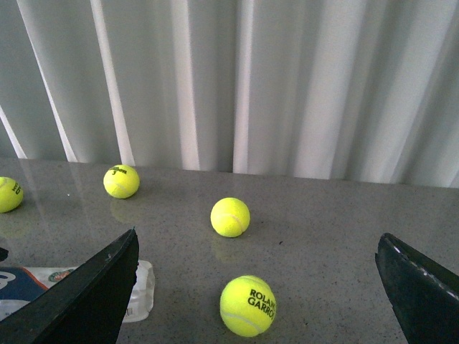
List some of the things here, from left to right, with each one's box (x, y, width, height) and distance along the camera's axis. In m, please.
1. yellow tennis ball: [0, 177, 24, 36]; 0.518 m
2. white plastic package: [0, 260, 155, 62]; 0.331 m
3. yellow tennis ball: [103, 165, 37, 34]; 0.553 m
4. yellow tennis ball: [210, 198, 40, 39]; 0.465 m
5. yellow tennis ball: [220, 275, 56, 62]; 0.311 m

